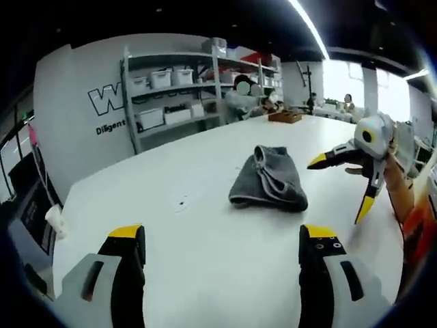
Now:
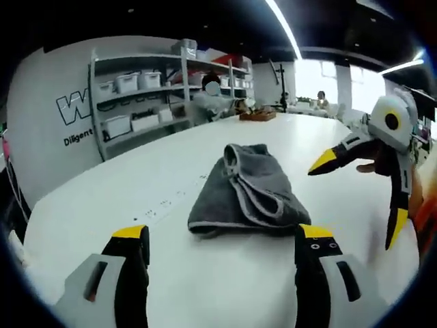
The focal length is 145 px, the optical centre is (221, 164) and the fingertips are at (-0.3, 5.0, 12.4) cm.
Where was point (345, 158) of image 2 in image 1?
[333, 161]
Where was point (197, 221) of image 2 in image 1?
[236, 194]
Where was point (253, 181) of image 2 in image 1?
[273, 173]
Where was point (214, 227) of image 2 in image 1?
[247, 199]
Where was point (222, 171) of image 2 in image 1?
[253, 164]
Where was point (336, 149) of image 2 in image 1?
[328, 154]
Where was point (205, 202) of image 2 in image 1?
[240, 184]
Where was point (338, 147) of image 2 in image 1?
[329, 152]
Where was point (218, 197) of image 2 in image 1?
[249, 182]
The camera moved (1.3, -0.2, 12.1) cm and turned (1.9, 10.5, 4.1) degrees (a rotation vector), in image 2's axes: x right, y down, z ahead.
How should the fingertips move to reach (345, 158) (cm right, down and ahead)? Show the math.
In image 1: (333, 161)
Lens distortion: large, but it mostly cancels out here
Corrected for the turn = (333, 161) rotated by (-1.9, -10.5, -4.1) degrees = (295, 160)
Disparity in x = 295 − 345 = -50 px
Pixels from centre = 295 − 221 = 74 px
Depth = (focal length × move right − pixels from centre × move ahead) ÷ disparity = (145 × 1.3 − 74 × 12.1) ÷ (-50) = (188.5 − 895.4) ÷ (-50) = -706.9 ÷ (-50) = 14.1 cm
Right of the camera ≈ 16.6 cm
Down from the camera ≈ -0.7 cm
Offset = (right, down, depth) − fingertips = (16.6, -0.7, 14.1) − (-0.3, 5.0, 12.4) = (16.9, -5.7, 1.7) cm
Is that point where the fingertips would close? no
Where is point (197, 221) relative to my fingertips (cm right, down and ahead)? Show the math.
In image 1: (236, 194)
Lens distortion: too large to triangulate
Estimated depth ≈ 18.7 cm
Right of the camera ≈ -3.3 cm
Down from the camera ≈ 7.8 cm
Offset = (right, down, depth) − fingertips = (-3.3, 7.8, 18.7) − (-0.3, 5.0, 12.4) = (-3.0, 2.8, 6.3) cm
Is that point where the fingertips would close? no
